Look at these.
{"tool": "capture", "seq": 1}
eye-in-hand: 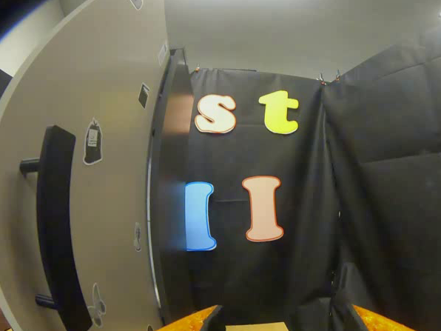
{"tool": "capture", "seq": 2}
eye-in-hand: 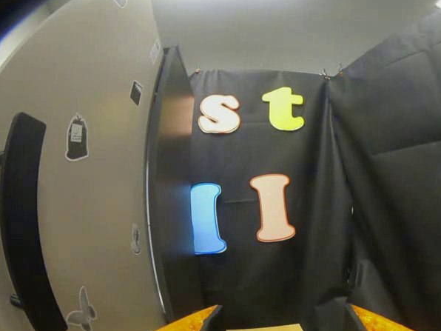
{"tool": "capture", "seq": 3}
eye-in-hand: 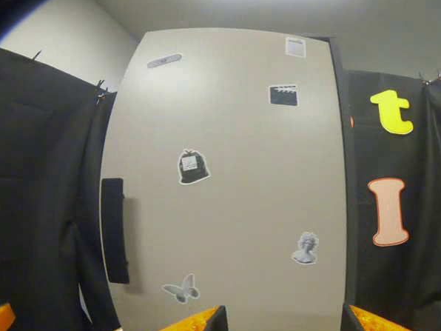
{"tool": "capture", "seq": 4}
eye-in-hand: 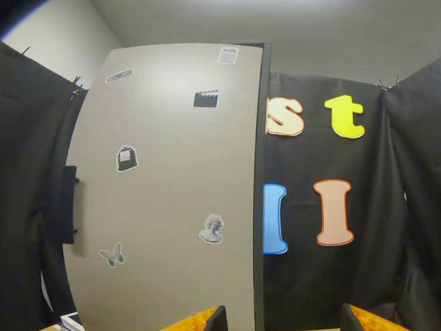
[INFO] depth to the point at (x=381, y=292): 24.3 inches
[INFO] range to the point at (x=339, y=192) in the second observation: 32.0 inches
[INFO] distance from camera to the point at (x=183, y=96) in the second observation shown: 23.7 inches
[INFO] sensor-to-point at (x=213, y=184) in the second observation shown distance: 34.6 inches
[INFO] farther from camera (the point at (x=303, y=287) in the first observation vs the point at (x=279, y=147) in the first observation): The point at (x=279, y=147) in the first observation
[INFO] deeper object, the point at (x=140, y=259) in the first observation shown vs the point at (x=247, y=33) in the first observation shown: The point at (x=247, y=33) in the first observation shown
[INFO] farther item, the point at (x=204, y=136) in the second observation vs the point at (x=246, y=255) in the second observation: The point at (x=204, y=136) in the second observation
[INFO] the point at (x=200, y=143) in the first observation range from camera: 38.3 inches
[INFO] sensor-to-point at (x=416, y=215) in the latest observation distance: 24.4 inches
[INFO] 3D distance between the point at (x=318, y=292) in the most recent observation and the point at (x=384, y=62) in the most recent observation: 55.5 inches
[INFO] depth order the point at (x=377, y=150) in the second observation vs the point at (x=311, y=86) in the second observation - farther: The point at (x=311, y=86) in the second observation
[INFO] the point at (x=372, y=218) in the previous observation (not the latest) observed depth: 27.4 inches
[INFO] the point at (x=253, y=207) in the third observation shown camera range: 11.4 inches
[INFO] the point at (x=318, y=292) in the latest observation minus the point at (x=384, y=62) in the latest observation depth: -11.8 inches
